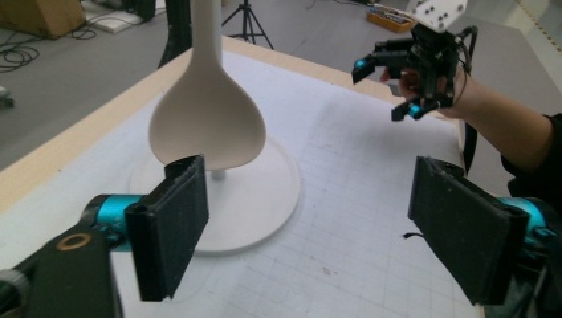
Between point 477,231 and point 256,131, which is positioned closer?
point 477,231

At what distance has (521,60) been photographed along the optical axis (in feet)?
7.564

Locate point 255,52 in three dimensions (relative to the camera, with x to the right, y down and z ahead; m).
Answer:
(-0.059, -0.240, 0.646)

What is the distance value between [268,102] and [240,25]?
5.063 ft

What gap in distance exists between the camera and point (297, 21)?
88.39 inches

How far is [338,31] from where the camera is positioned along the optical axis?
2230mm

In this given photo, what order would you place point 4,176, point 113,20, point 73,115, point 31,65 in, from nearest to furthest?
point 4,176 < point 73,115 < point 31,65 < point 113,20

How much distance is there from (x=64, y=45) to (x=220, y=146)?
2040mm

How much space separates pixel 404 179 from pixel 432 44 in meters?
0.186

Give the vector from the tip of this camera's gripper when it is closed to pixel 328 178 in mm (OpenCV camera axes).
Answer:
(56, 19, 290)

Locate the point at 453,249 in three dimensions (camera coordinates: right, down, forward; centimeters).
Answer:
(4.9, 2.5, 8.0)

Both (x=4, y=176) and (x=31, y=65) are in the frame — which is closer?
(x=4, y=176)

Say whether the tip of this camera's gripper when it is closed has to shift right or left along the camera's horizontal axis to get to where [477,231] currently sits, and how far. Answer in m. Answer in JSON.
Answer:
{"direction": "right", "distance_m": 0.040}

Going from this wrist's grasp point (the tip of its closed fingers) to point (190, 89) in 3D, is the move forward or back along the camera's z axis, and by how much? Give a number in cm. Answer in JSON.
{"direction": "forward", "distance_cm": 10.6}

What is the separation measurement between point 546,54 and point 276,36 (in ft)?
7.012

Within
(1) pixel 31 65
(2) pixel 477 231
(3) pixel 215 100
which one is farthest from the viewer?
(1) pixel 31 65

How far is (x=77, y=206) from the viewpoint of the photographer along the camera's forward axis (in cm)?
32.0

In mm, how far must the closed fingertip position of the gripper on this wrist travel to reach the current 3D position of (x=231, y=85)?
134

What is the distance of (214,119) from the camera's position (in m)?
0.231

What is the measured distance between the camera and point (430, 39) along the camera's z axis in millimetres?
361

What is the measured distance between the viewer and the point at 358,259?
12.73 inches

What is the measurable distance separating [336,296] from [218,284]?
0.119m

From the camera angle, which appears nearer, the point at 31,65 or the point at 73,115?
the point at 73,115

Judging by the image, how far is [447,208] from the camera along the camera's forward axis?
3.29 inches

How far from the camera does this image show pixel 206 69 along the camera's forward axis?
8.42 inches

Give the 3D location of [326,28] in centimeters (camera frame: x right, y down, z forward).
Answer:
(35.5, -102.1, 224.0)

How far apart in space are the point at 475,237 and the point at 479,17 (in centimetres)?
349.7
